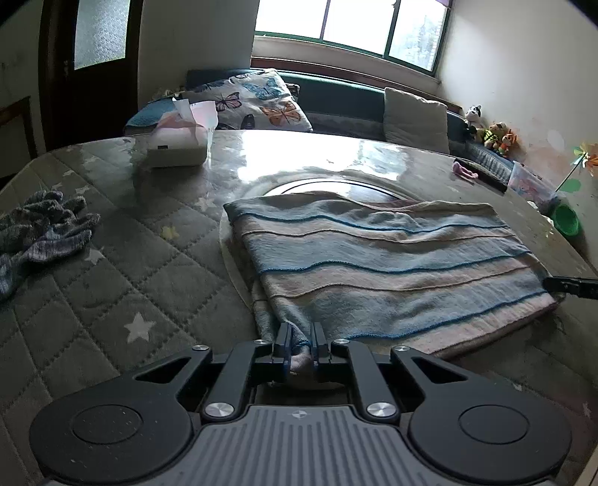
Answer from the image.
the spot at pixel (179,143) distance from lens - 0.33 m
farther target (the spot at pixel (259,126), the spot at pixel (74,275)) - the spot at pixel (259,126)
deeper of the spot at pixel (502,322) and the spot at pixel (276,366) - the spot at pixel (502,322)
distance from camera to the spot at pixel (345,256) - 0.23 m
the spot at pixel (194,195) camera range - 0.30 m
